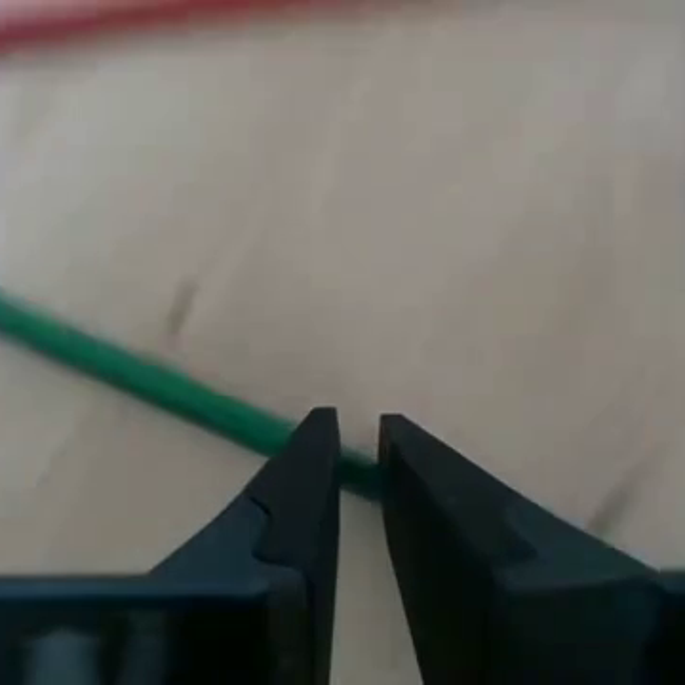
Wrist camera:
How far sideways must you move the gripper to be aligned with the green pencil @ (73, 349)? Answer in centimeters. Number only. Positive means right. -5.1
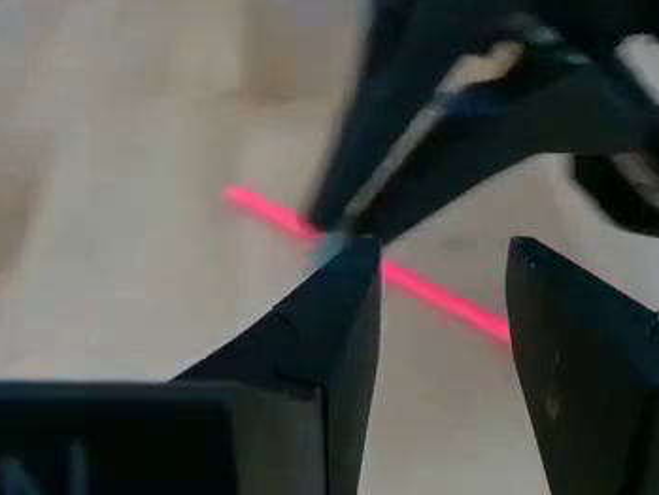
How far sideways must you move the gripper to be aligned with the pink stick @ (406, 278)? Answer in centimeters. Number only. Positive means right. -0.5
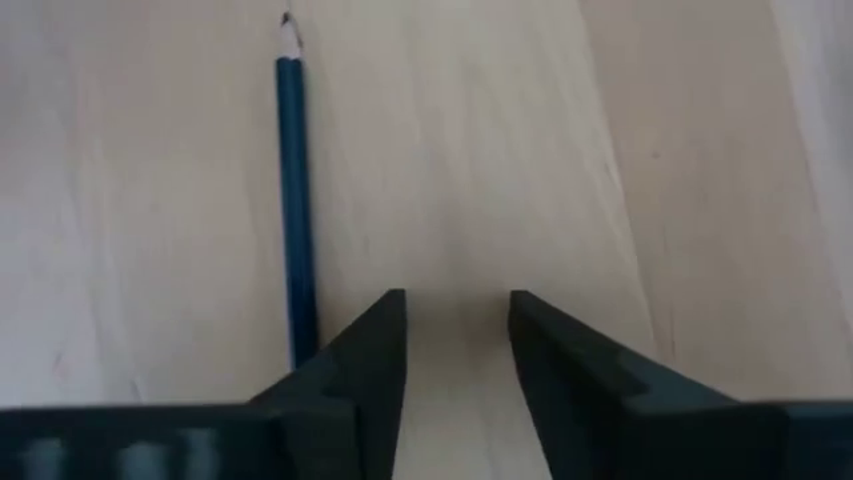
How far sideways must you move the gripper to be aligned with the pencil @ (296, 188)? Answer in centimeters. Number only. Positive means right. -4.3
